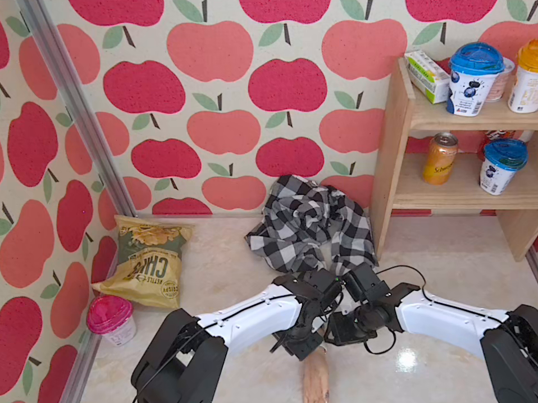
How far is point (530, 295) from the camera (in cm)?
106.8
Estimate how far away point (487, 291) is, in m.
1.088
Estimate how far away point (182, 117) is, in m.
1.022
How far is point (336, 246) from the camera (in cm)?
115.3
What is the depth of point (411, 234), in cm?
119.2
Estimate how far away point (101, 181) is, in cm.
112.8
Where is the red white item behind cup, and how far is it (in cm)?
(524, 135), 106.5 cm
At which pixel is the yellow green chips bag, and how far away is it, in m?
(149, 252), 1.041 m
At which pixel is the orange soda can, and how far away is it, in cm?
(441, 151), 93.3 cm
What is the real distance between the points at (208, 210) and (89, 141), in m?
0.363
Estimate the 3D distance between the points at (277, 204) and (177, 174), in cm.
29.9
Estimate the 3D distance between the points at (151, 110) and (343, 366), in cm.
77.1
